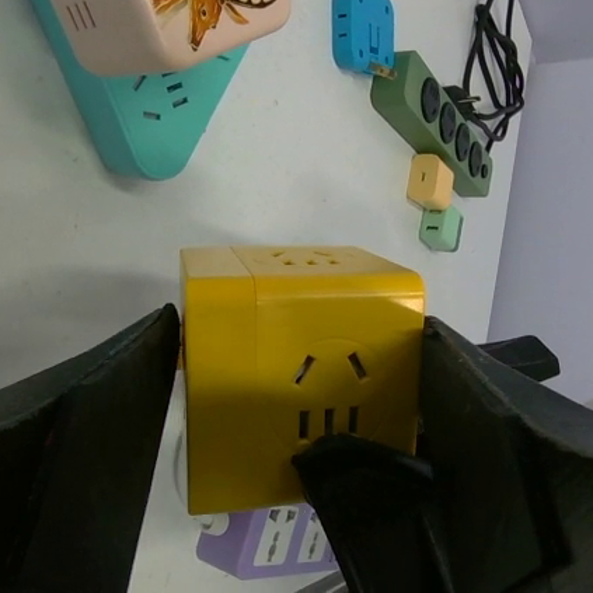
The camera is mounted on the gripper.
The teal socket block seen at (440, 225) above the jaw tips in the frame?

Yes.

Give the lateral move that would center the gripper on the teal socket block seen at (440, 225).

Right 12 cm.

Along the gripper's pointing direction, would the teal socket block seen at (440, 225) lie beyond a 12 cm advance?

Yes.

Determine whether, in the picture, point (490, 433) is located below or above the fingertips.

Below.

